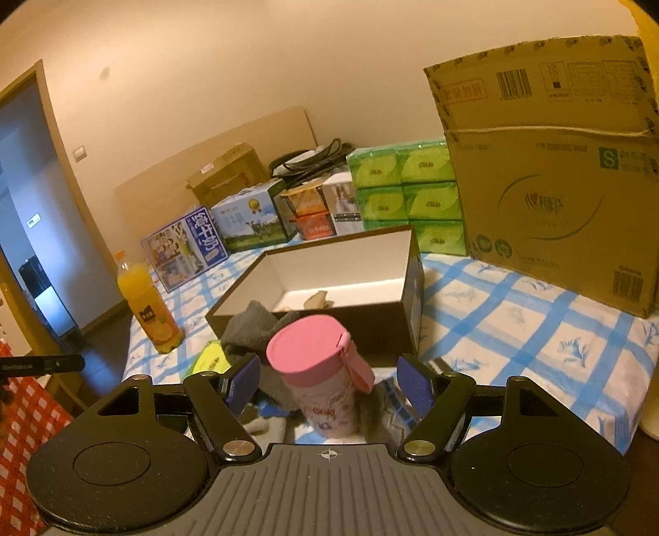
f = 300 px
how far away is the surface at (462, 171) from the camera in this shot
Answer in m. Around 0.507 m.
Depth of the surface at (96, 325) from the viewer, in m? Depth: 2.514 m.
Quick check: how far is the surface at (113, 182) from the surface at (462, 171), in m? About 1.870 m.
